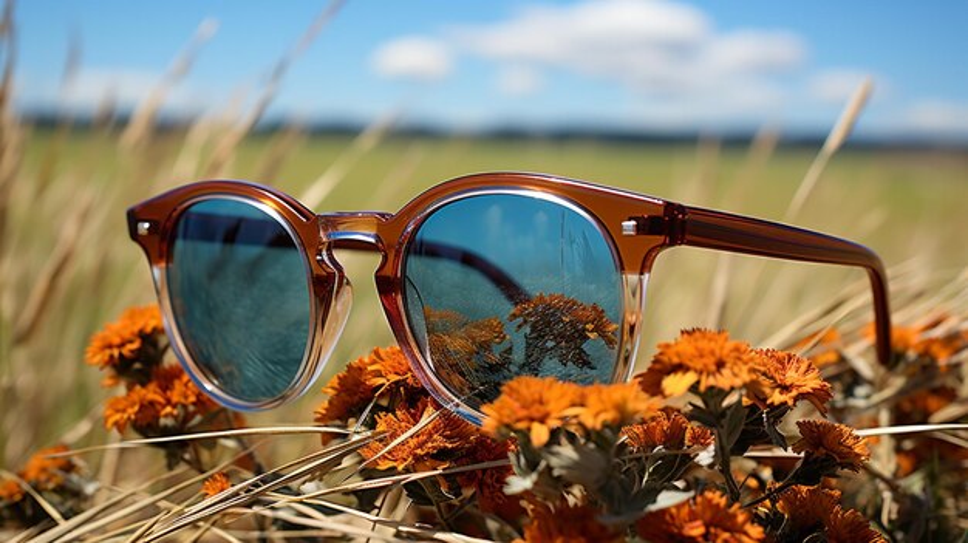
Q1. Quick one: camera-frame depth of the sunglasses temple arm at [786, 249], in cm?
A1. 32.6 cm

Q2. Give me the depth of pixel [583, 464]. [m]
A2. 0.263 m

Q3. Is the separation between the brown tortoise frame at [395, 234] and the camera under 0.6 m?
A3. yes

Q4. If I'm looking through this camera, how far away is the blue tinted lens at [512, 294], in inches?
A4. 13.2 in

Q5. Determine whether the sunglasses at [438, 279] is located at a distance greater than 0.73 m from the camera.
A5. no

